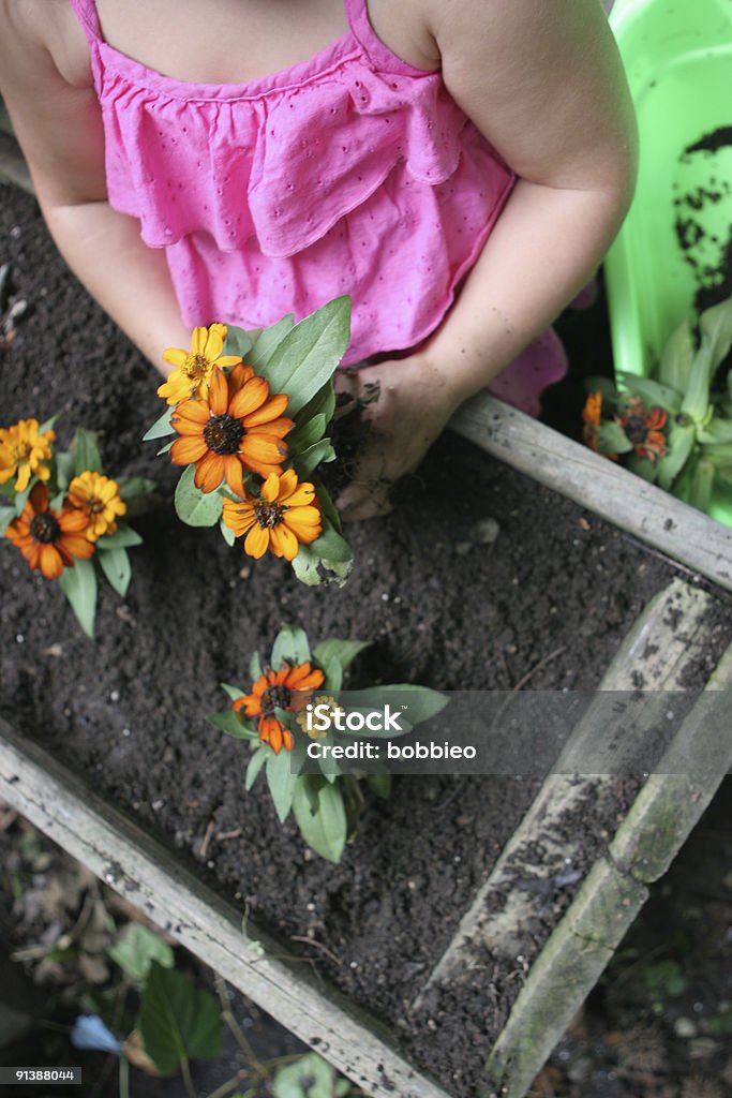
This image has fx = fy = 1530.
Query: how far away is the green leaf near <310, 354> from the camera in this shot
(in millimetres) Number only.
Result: 852
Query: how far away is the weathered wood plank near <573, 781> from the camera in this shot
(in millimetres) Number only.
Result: 1044
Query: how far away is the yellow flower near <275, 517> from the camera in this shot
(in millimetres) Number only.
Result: 827
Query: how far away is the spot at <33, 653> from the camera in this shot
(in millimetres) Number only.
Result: 1213
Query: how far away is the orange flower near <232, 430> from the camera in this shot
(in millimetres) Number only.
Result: 814
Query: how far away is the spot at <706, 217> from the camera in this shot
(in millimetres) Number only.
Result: 1280
